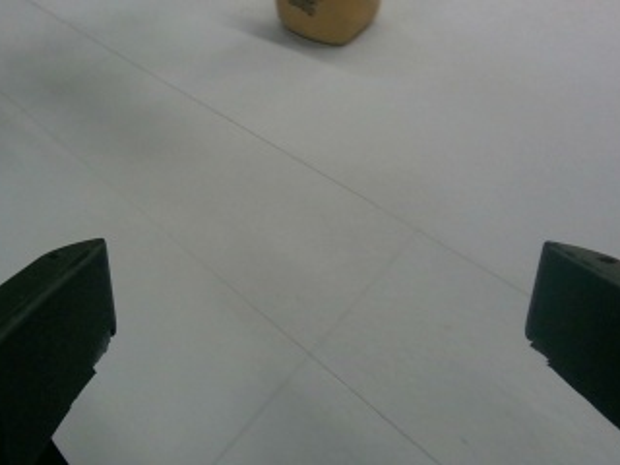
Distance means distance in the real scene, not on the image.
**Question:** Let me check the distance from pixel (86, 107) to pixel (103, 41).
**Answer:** Best guess: 9.1 centimeters.

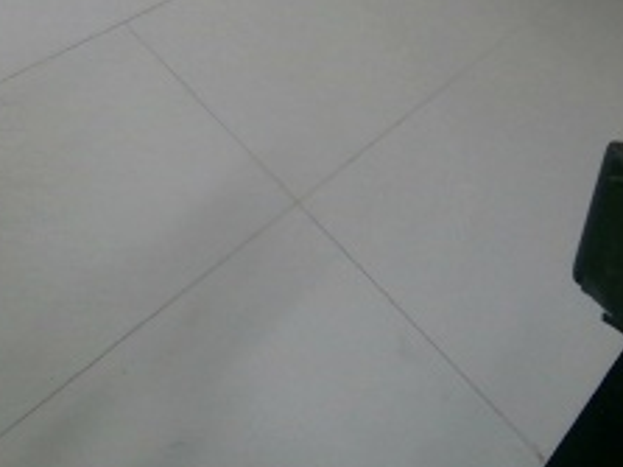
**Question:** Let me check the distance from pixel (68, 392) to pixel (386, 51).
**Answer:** Best guess: 17.5 centimeters.

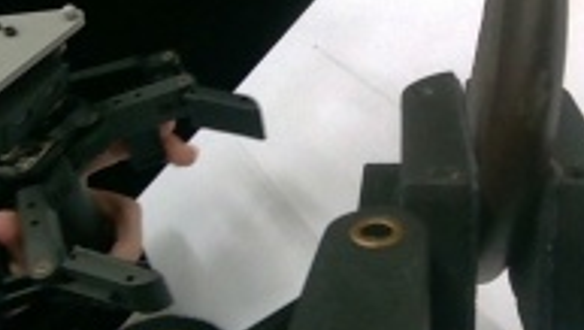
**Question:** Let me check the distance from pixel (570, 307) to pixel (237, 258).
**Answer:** Best guess: 37.9 centimeters.

